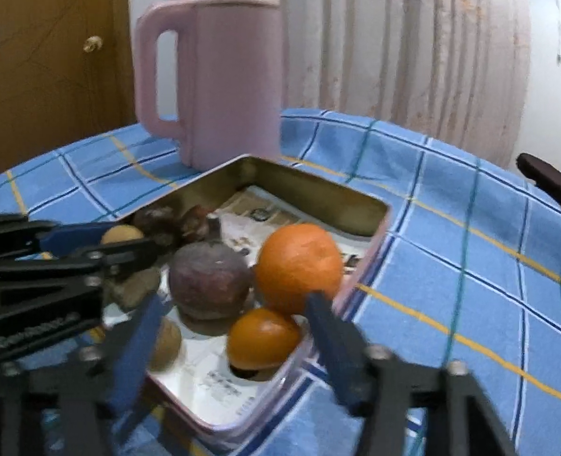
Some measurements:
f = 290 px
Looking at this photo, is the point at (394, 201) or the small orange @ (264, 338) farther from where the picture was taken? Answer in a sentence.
Of the point at (394, 201) and the small orange @ (264, 338), the more distant from the viewpoint is the point at (394, 201).
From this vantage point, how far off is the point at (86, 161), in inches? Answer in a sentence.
From where the picture was taken, the point at (86, 161) is about 12.0 in away.
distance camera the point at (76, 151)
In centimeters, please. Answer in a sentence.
From where the picture was taken, the point at (76, 151) is about 30.8 cm away.
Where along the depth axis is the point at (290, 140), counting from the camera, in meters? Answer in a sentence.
The distance between the lens and the point at (290, 140) is 0.411 m.
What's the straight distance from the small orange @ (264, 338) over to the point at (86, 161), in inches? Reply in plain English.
Straight-line distance, the small orange @ (264, 338) to the point at (86, 161): 12.8 in.
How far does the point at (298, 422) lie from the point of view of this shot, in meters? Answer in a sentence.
The distance between the lens and the point at (298, 422) is 0.126 m.
